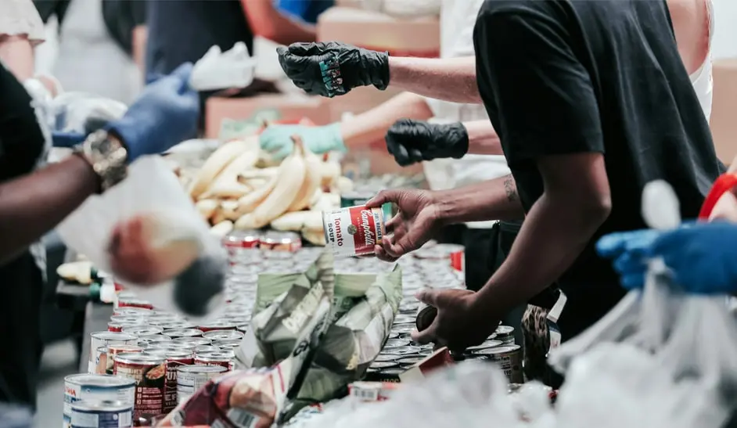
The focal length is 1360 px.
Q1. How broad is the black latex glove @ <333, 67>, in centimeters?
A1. That'd be about 9.8 cm.

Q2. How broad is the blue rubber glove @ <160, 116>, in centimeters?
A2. That'd be about 8.7 cm.

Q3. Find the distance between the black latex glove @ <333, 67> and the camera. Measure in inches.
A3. The black latex glove @ <333, 67> sits about 93.2 in away.

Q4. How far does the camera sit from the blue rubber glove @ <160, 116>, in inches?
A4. Approximately 73.3 in.

